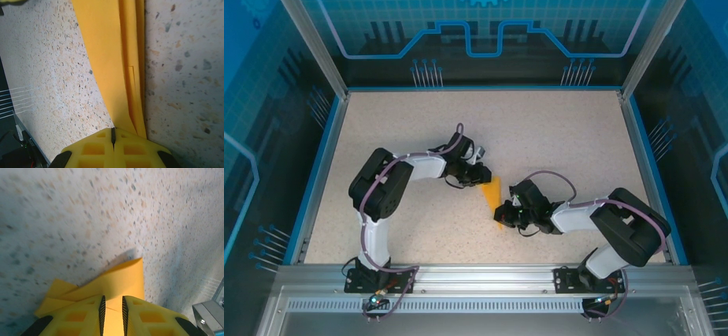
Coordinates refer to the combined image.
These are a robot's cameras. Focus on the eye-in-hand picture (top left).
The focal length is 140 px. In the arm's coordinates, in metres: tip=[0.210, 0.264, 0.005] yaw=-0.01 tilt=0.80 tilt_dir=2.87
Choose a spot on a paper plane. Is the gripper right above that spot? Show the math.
Paper plane: pixel (112, 52)
Spot straight below the gripper: (117, 134)
Error right in the picture ≈ 0.001 m
Error up in the picture ≈ 0.056 m
Picture right, in the arm's axes = (cos(yaw), sin(yaw)) = (cos(-0.01), sin(-0.01)) = (1.000, -0.010)
Picture up, in the arm's axes = (-sin(yaw), cos(yaw)) = (0.010, 1.000)
Move = error right × picture right + error up × picture up = 0.001 × (1.000, -0.010) + 0.056 × (0.010, 1.000) = (0.002, 0.056) m
New position = tip + move = (0.210, 0.264) + (0.002, 0.056) = (0.212, 0.320) m
Length of the move = √(0.002² + 0.056²) = 0.056 m
Lined up (within 0.02 m)? 0.056 ≥ 0.02, so no
